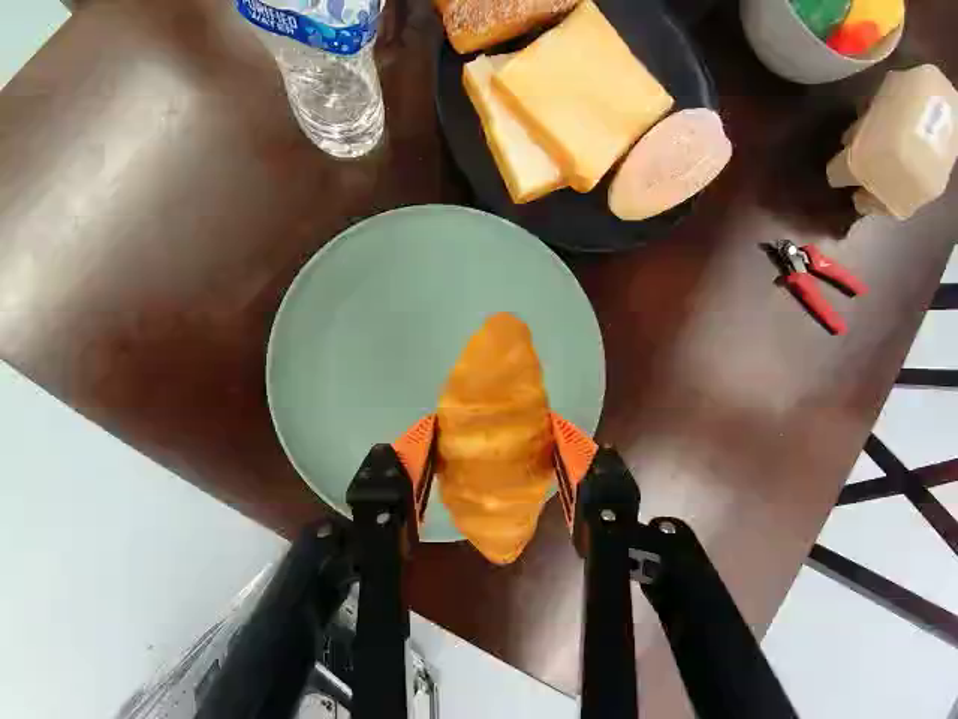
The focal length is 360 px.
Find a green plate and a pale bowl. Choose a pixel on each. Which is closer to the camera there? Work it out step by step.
Green plate: at (352, 337), depth ≈ 26.5 cm
Pale bowl: at (782, 42), depth ≈ 30.0 cm
Compare the depths: 26.5 < 30.0
Answer: green plate
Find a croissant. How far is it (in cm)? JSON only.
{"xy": [494, 438], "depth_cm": 16.4}
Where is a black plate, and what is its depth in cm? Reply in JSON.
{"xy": [577, 228], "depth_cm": 30.9}
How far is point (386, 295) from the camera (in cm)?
27.3
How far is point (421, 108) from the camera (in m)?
0.292
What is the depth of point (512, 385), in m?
0.169
